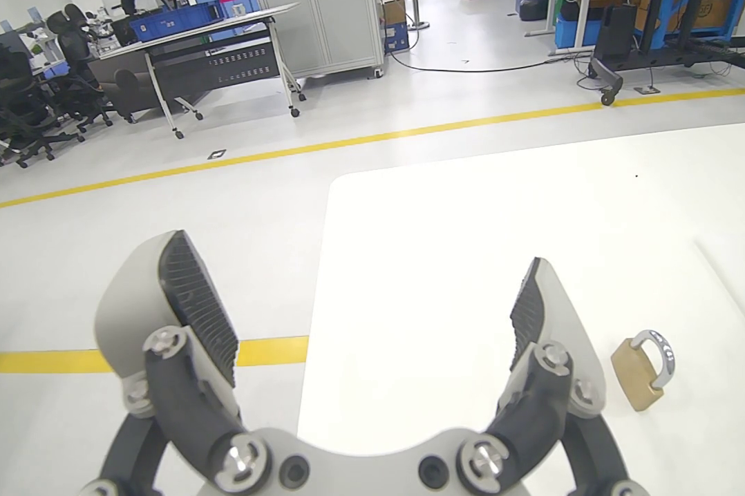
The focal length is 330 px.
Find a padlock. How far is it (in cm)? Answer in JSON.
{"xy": [643, 375], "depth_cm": 22.9}
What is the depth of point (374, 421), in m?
0.267
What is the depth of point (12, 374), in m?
1.304
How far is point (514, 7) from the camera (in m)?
4.020
